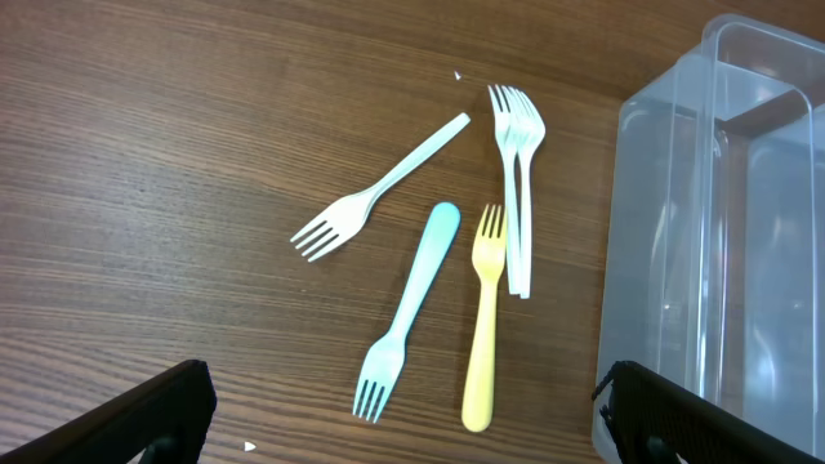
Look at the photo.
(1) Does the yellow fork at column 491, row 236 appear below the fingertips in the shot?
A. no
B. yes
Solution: A. no
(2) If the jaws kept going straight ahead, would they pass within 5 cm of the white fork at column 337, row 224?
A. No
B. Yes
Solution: A. No
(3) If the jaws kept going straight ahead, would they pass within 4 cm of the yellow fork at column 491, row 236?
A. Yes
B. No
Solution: B. No
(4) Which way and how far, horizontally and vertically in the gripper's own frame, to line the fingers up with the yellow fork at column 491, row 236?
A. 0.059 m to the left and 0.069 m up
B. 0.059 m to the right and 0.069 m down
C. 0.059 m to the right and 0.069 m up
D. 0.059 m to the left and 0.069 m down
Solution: B. 0.059 m to the right and 0.069 m down
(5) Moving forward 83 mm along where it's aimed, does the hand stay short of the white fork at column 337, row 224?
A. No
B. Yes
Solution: B. Yes
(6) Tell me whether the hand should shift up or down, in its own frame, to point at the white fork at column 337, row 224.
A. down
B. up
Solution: A. down
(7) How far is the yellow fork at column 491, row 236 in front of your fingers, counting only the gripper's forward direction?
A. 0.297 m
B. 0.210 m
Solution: B. 0.210 m
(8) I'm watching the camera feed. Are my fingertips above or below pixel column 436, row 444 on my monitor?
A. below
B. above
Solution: B. above
